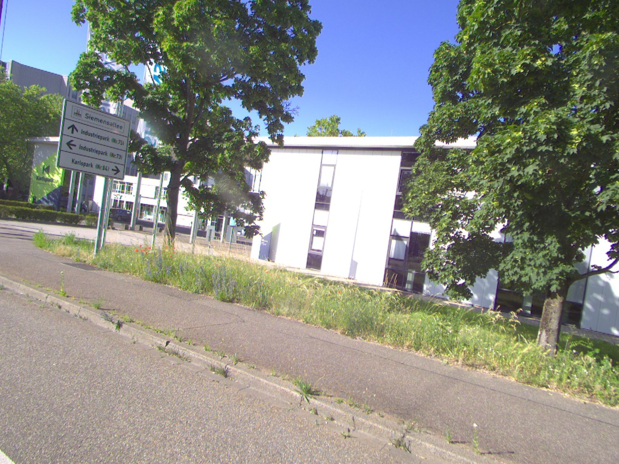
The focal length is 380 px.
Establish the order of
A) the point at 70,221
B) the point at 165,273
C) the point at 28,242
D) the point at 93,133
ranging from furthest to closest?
the point at 70,221
the point at 28,242
the point at 93,133
the point at 165,273

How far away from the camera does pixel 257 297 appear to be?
25.8ft

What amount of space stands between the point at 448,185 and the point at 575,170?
113 inches

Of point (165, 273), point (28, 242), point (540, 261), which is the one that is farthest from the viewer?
point (28, 242)

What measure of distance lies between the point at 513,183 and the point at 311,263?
23.8 m

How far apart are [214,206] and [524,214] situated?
46.8 ft

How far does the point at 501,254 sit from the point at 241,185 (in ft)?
36.4

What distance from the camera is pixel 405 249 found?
844 inches

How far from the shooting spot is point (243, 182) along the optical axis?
1685 centimetres

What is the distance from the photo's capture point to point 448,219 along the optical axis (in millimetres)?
8653

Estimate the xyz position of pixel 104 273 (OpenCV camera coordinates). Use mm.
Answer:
(-5018, 985, 9439)

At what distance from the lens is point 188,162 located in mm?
14160

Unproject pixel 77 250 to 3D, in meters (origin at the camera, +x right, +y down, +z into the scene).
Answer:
(-8.33, 0.66, 13.92)

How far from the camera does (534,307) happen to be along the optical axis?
2051cm

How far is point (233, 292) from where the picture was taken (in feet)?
26.1

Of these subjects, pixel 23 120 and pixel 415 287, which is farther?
pixel 23 120

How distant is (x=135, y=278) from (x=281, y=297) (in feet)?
14.1

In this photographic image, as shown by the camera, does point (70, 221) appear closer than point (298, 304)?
No

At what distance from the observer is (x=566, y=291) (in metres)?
7.78

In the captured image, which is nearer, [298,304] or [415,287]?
[298,304]

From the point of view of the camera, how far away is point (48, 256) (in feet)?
36.7

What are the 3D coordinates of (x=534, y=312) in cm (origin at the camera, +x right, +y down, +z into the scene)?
(1211, 416, 2020)

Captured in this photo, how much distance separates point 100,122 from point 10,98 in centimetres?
4622
